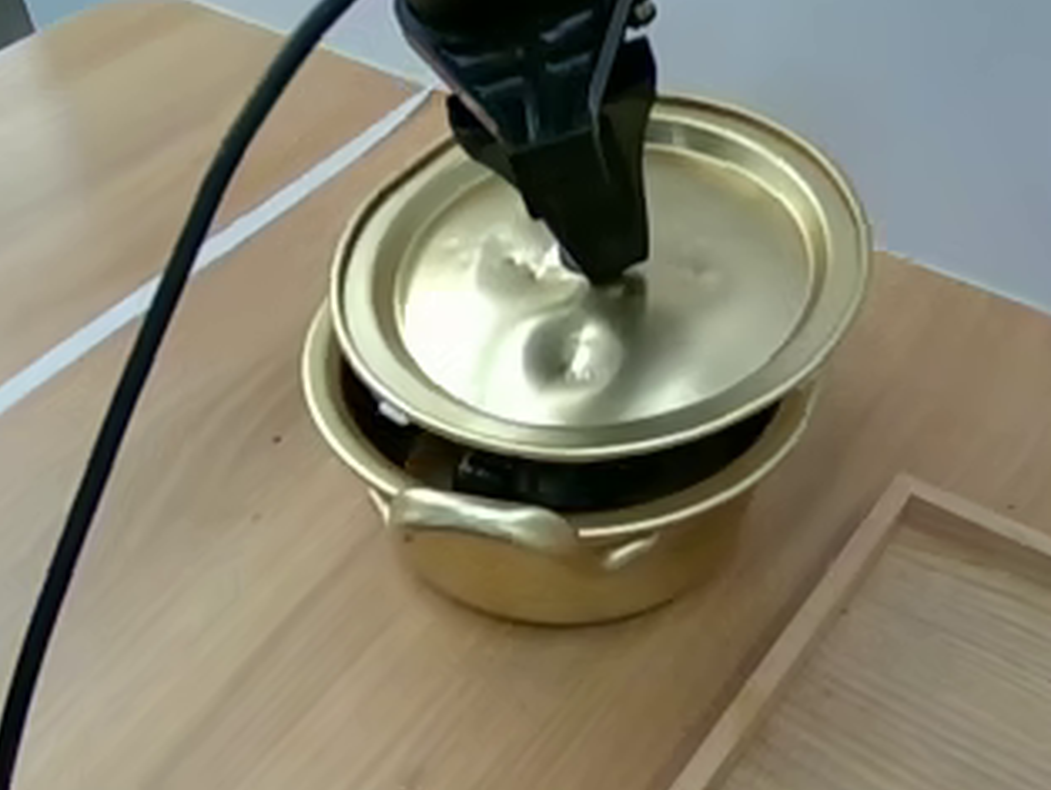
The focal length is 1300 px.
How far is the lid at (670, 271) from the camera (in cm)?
40.5
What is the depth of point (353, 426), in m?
0.394
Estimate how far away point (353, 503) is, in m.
0.469
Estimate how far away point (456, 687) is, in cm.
41.5
